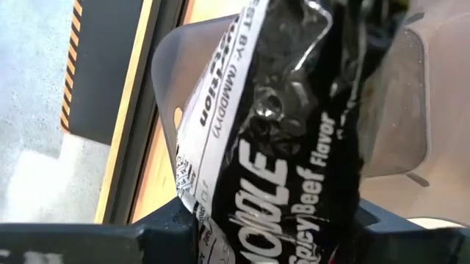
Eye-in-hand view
| fingertip distance (the packet seen at <269, 161>) (cm) | 5.2 |
